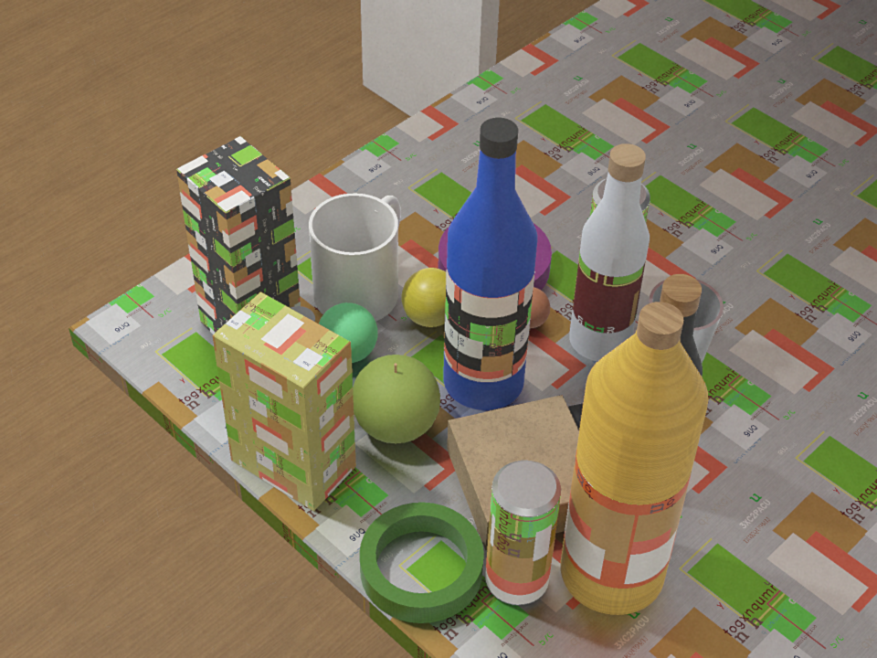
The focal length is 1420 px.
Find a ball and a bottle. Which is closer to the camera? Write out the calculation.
Ball: at (353, 327), depth ≈ 130.8 cm
Bottle: at (490, 281), depth ≈ 118.6 cm
Depths: 118.6 < 130.8
Closer: bottle
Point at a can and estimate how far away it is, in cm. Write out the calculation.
Position in the image: (522, 531)
Edge pixels: (489, 530), (555, 535)
Span in pixels = √((555 - 489)² + (535 - 530)²) = 66 px
True span ≈ 5.1 cm
Depth = focal length × true span / span in pixels = 1420 × 5.1 / 66 = 109.7 cm
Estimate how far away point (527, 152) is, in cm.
155.7
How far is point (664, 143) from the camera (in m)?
1.572
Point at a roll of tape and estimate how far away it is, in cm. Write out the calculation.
Position in the image: (415, 601)
Edge pixels: (360, 562), (482, 562)
Span in pixels = 482 - 360 = 122 px
True span ≈ 10.1 cm
Depth = focal length × true span / span in pixels = 1420 × 10.1 / 122 = 117.6 cm
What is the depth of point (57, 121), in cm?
299.1
